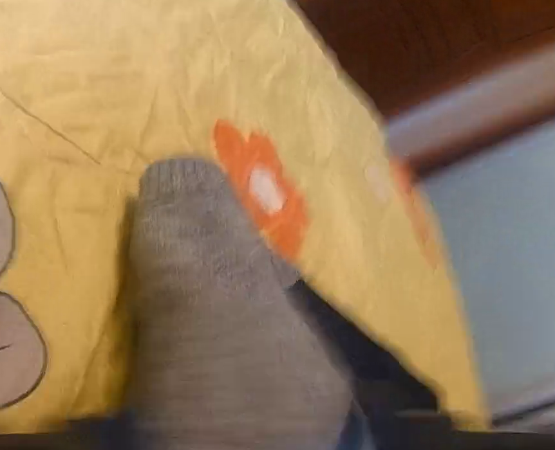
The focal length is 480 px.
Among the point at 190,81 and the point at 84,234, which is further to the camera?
the point at 190,81

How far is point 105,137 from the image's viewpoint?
0.541 feet

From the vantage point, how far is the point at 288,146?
314 mm

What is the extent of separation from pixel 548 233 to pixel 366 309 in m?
1.033

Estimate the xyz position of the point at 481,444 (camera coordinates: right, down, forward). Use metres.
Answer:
(0.040, 0.041, 0.080)

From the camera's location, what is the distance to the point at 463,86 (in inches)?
97.23

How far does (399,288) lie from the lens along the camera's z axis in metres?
0.395

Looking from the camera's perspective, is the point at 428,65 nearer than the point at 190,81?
No

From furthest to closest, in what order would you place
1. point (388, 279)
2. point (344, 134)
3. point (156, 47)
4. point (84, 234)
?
point (344, 134) → point (388, 279) → point (156, 47) → point (84, 234)

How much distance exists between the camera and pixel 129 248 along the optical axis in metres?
0.151

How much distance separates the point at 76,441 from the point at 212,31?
0.271 m

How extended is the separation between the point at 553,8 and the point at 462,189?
5.115 feet

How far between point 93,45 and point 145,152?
0.054 m

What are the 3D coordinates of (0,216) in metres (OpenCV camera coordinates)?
(-0.072, -0.004, 0.111)

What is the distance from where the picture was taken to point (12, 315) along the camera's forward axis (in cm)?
10.3

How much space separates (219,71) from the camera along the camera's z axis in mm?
276

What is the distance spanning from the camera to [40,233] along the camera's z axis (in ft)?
0.400

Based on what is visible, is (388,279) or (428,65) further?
(428,65)

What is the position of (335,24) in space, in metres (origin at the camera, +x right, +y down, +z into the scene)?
(0.287, -0.993, 2.226)

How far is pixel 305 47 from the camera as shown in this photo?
444mm

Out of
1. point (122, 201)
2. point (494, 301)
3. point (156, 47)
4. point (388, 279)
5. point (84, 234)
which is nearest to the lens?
point (84, 234)

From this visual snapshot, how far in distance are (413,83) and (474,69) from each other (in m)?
0.356

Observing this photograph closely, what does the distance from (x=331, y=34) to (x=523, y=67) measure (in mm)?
1079
